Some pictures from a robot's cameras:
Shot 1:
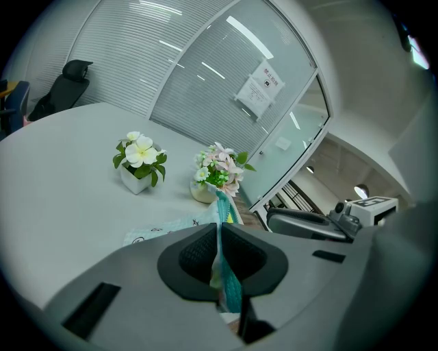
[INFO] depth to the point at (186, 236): 0.08 meters
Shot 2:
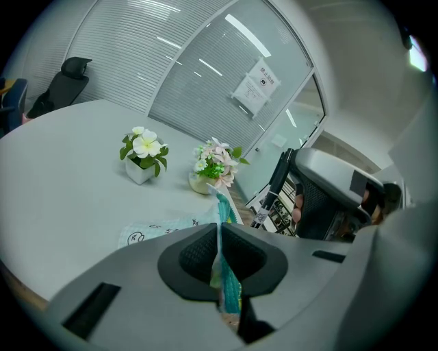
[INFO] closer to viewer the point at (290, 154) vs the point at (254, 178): the point at (290, 154)
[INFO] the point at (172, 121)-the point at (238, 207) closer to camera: the point at (172, 121)
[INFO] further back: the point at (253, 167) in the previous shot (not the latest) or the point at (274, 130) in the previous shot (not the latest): the point at (253, 167) in the previous shot (not the latest)
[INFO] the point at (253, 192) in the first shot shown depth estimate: 2.08 meters
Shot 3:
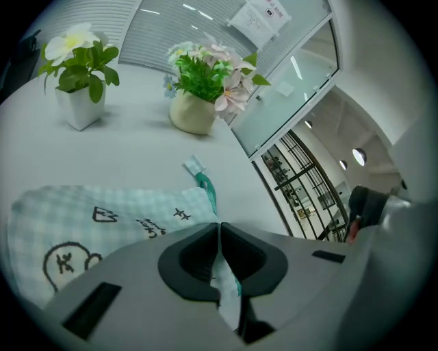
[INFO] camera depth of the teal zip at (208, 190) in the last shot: 0.15 meters
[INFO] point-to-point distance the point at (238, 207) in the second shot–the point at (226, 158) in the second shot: 1.73 meters
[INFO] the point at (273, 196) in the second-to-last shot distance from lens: 0.10 meters
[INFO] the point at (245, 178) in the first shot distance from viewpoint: 2.36 meters
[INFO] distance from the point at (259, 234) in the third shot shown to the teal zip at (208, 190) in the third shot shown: 0.09 meters
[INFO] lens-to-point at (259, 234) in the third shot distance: 0.07 meters
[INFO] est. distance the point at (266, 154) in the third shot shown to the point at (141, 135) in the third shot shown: 2.22 meters
